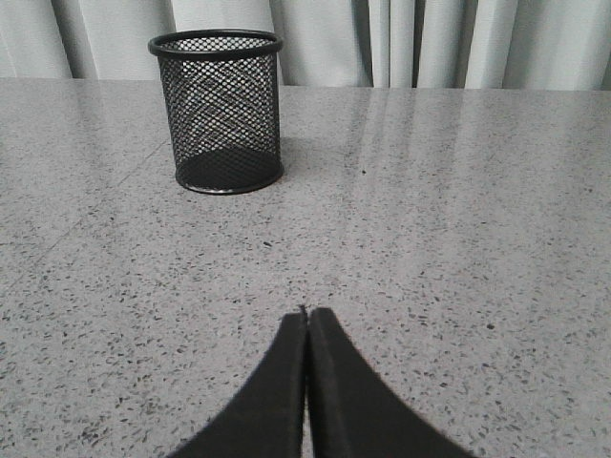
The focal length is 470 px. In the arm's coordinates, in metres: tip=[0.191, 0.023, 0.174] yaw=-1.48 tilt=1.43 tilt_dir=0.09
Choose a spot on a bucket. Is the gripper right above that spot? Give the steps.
Bucket: pixel (220, 110)
Spot straight below the gripper: below the picture
Gap right in the picture ≈ -0.056 m
Gap up in the picture ≈ 0.224 m
Picture right, in the arm's axes = (cos(yaw), sin(yaw)) = (cos(-1.48), sin(-1.48)) = (0.091, -0.996)
Picture up, in the arm's axes = (-sin(yaw), cos(yaw)) = (0.996, 0.091)
Move = gap right · picture right + gap up · picture up = -0.056 · (0.091, -0.996) + 0.224 · (0.996, 0.091) = (0.218, 0.076) m
Target = tip + move = (0.191, 0.023) + (0.218, 0.076) = (0.409, 0.099) m
Distance to move = √(0.218² + 0.076²) = 0.231 m
Lined up (within 0.02 m)? 0.231 ≥ 0.02, so no
